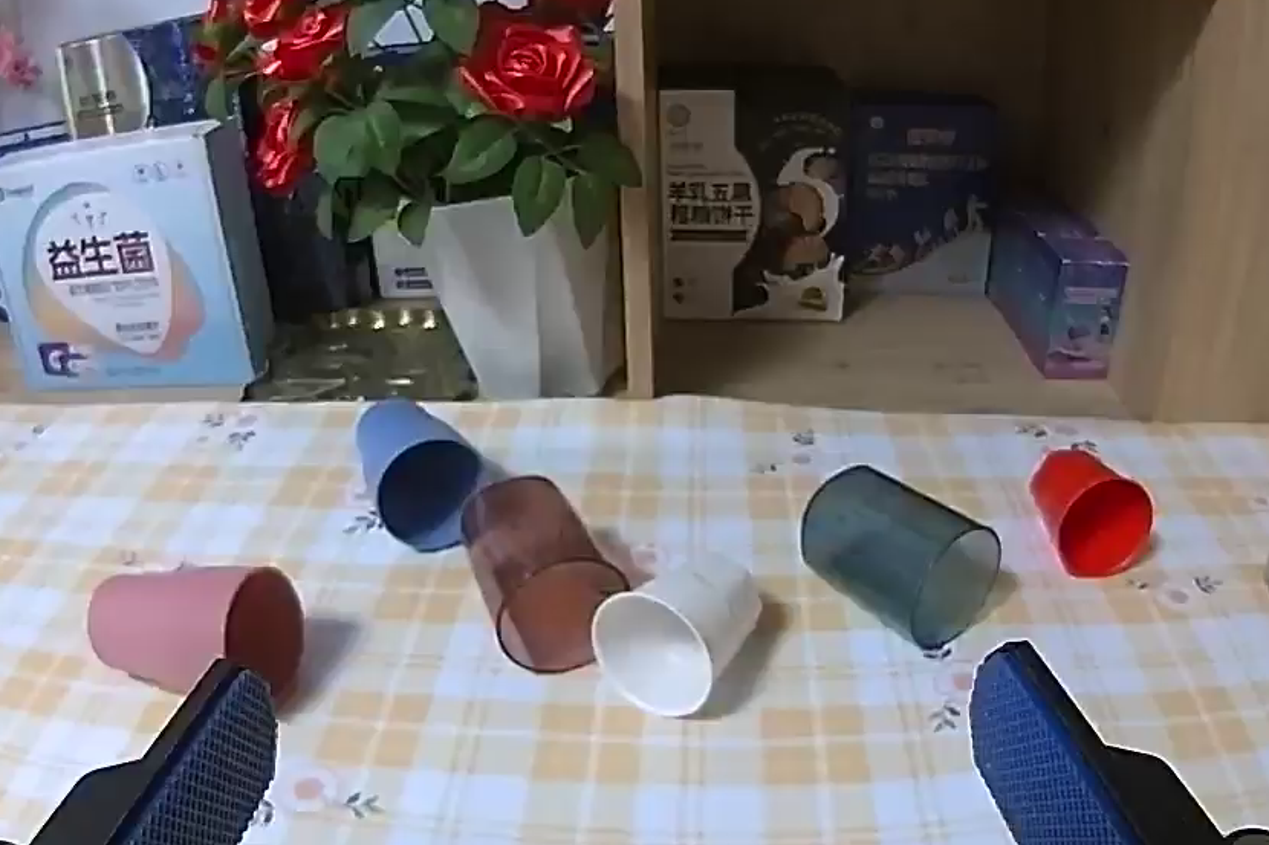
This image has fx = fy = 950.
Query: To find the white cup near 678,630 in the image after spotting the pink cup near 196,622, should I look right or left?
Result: right
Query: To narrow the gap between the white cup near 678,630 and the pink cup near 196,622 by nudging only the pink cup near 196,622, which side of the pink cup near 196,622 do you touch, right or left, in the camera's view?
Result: left
